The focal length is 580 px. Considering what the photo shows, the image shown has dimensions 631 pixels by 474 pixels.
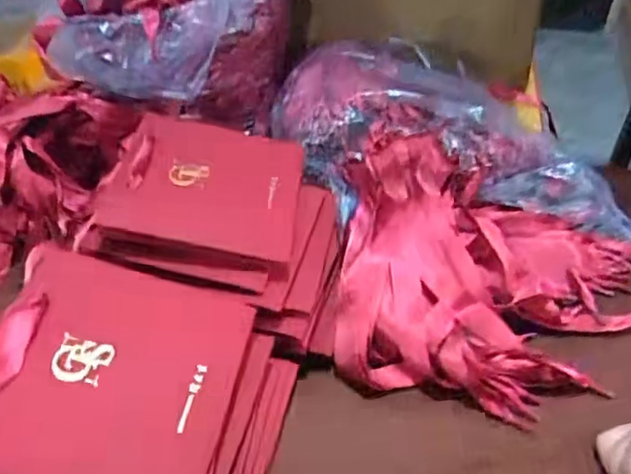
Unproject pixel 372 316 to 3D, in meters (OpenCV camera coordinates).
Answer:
(0.043, 0.060, 0.437)

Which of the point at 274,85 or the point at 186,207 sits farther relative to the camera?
the point at 274,85

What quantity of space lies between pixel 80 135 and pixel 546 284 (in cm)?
46.6

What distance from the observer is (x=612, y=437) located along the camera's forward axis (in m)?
0.364

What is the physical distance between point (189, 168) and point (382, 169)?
0.173m

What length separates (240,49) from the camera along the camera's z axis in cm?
65.3

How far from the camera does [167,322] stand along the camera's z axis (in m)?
0.352

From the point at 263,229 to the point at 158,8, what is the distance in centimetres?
31.7

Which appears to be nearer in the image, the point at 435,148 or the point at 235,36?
the point at 435,148

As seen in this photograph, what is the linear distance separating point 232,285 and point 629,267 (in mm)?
324

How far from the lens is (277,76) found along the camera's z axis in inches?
26.92

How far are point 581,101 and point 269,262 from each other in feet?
4.277

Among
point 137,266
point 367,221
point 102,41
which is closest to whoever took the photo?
point 137,266

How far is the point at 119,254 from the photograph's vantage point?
1.353 ft

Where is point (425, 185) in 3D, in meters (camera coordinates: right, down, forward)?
(0.090, -0.043, 0.480)

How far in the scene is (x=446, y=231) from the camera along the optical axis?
0.468 meters

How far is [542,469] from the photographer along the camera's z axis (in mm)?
376

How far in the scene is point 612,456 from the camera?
1.161 ft

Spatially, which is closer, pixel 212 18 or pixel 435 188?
pixel 435 188

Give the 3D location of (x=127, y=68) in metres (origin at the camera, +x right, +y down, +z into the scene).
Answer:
(-0.201, -0.180, 0.611)

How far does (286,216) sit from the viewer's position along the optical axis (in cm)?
45.9

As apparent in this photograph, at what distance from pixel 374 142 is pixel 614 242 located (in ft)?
0.732

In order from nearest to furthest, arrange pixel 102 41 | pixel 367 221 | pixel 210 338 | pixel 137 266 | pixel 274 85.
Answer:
pixel 210 338 < pixel 137 266 < pixel 367 221 < pixel 102 41 < pixel 274 85
